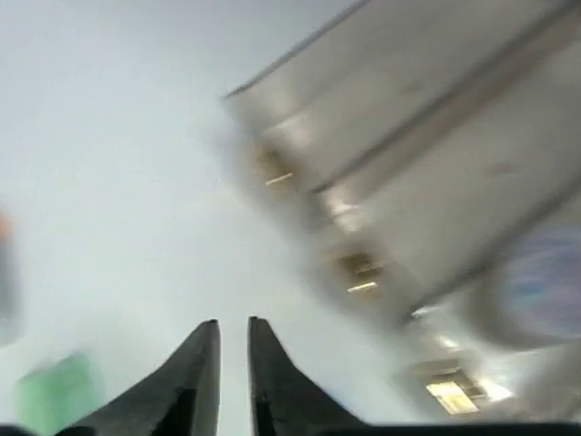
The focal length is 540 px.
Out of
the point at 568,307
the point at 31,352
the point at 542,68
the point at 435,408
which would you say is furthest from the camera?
the point at 542,68

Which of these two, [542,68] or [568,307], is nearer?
[568,307]

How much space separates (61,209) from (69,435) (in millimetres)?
324

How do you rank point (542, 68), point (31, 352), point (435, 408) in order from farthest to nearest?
point (542, 68) → point (31, 352) → point (435, 408)

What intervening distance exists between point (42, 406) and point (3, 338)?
0.059m

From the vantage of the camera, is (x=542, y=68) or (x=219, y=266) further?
(x=542, y=68)

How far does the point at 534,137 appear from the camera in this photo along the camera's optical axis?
34.9 cm

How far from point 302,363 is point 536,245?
0.143 metres

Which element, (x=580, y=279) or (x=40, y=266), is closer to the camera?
(x=580, y=279)

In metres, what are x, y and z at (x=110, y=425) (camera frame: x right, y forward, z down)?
(-0.026, 0.074, 0.030)

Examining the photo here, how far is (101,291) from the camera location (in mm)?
342

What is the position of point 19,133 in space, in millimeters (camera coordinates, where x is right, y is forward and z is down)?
(-201, 389, -63)

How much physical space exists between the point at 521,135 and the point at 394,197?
0.292ft

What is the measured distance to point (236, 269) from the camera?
0.339 metres

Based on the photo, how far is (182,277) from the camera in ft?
1.116

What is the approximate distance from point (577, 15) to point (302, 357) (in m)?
0.262

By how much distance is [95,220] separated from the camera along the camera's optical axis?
36.0cm

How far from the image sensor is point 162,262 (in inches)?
13.58

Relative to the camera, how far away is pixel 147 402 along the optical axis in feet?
0.279

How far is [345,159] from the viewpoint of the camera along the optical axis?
14.06 inches

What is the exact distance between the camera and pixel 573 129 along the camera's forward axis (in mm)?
349

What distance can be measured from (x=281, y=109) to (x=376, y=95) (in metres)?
0.064

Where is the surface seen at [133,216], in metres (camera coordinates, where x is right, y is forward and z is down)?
(-0.106, 0.358, -0.001)
